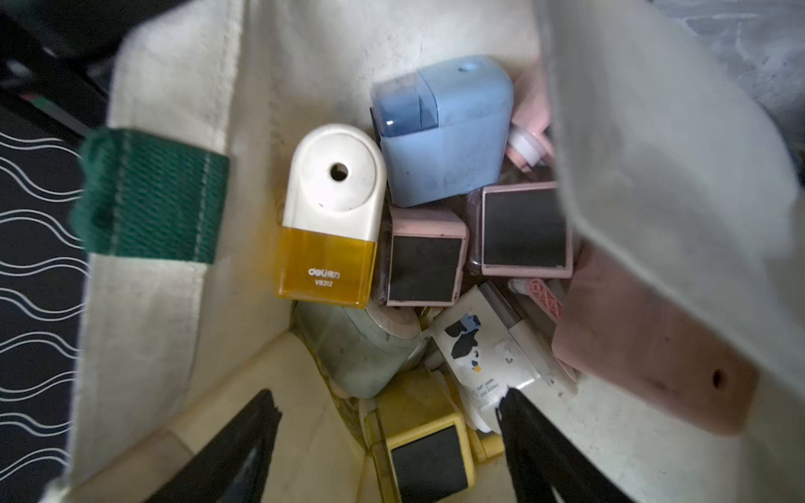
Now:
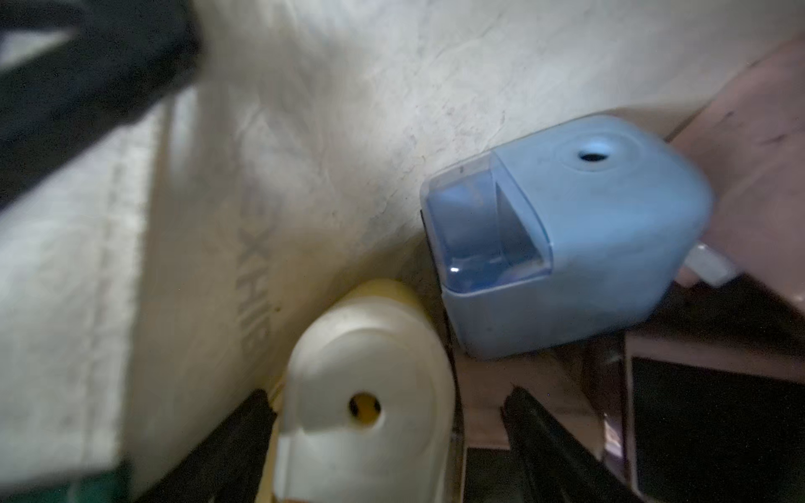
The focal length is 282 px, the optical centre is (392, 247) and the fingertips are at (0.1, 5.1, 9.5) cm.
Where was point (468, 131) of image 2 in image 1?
[400, 54]
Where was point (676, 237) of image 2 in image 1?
[498, 108]
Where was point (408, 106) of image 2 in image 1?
[364, 27]
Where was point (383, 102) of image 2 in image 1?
[349, 20]
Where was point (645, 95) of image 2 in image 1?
[500, 50]
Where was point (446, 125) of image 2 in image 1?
[387, 47]
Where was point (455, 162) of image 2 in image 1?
[393, 76]
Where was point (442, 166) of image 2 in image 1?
[384, 77]
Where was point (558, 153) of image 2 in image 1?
[449, 67]
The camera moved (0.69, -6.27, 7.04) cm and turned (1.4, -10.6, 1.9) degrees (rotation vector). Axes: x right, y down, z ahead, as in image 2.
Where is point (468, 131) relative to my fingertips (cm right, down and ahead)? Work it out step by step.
In image 1: (400, 54)
Lens distortion: small, but non-square pixels can throw off triangulation
Depth by eye ~ 9.9 cm
Right of the camera ~ 2.7 cm
Down from the camera ~ -3.8 cm
Offset = (right, down, depth) - fingertips = (2.7, -3.8, 9.9) - (0.1, 5.1, 9.5) = (2.6, -8.9, 0.4) cm
If I closed now, would that point be between the fingertips? no
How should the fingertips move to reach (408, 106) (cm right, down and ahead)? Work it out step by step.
In image 1: (364, 27)
Lens distortion: small, but non-square pixels can throw off triangulation
Depth by eye ~ 9.2 cm
Right of the camera ~ 0.5 cm
Down from the camera ~ -4.3 cm
Offset = (right, down, depth) - fingertips = (0.5, -4.3, 9.2) - (0.1, 5.1, 9.5) = (0.4, -9.4, -0.3) cm
If I closed now, would that point be between the fingertips? no
